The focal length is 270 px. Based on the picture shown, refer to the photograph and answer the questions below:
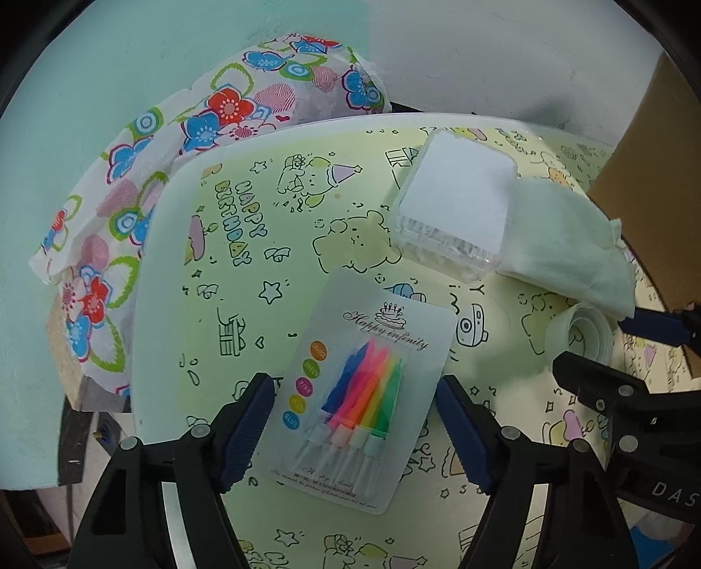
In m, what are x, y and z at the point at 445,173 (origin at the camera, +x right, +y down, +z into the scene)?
(0.053, -0.067, 0.132)

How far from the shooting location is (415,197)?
12.8cm

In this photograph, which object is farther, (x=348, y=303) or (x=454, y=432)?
(x=348, y=303)

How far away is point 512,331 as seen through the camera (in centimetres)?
12.3

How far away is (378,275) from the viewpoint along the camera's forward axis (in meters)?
0.142

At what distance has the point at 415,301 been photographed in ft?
0.441

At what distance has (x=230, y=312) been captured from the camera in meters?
0.139

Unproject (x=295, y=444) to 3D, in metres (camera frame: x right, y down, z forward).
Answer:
(-0.026, 0.073, 0.114)

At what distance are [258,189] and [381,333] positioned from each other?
125 mm

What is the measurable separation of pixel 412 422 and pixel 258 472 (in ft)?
0.267

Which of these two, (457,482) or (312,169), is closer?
(457,482)

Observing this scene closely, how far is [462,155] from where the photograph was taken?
136mm

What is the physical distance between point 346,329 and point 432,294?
4.8 cm

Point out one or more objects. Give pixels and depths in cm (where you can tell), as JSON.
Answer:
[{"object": "clear plastic box", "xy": [455, 210]}, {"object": "floral cloth", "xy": [131, 197]}, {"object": "birthday-print tablecloth", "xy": [263, 245], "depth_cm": 15.2}, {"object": "tall cardboard box", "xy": [656, 175]}, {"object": "clear tape roll", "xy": [578, 337]}]

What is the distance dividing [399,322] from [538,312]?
82 mm

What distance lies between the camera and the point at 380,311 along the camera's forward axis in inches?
5.27

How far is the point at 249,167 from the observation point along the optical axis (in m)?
0.175

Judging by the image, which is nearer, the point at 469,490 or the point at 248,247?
the point at 469,490
